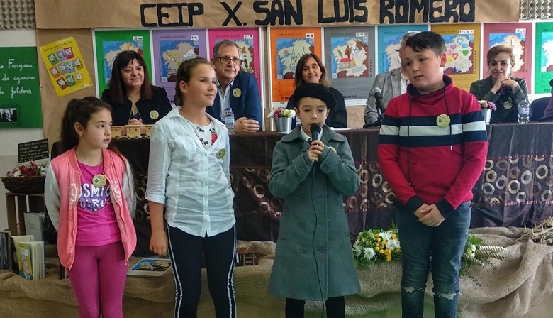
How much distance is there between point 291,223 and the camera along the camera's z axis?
68.9 inches

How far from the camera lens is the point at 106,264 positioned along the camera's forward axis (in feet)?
5.91

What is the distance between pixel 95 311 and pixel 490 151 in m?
2.26

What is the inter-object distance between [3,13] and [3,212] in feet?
5.37

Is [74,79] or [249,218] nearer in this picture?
[249,218]

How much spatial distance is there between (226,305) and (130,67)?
63.7 inches

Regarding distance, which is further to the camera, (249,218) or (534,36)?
(534,36)

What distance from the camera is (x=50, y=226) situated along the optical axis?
2614mm

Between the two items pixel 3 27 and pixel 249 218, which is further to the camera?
pixel 3 27

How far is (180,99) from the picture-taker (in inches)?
72.6

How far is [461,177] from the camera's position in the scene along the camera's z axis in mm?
1723

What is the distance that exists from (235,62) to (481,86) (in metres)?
1.66

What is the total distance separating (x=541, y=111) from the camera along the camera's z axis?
10.9 ft

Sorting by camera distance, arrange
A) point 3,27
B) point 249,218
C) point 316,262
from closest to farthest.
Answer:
point 316,262 → point 249,218 → point 3,27

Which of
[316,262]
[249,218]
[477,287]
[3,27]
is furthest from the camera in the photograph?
[3,27]

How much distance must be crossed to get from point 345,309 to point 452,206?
0.77 m

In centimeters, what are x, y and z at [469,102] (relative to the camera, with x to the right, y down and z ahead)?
(76, -22, 174)

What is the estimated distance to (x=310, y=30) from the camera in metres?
3.80

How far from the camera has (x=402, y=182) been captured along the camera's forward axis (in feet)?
5.84

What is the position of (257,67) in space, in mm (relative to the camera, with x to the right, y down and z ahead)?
(-169, -794, 3829)

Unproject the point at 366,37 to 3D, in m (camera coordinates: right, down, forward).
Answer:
(0.78, -1.05, 3.83)

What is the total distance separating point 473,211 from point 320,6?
2.09m

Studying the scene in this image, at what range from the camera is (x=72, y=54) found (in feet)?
12.0
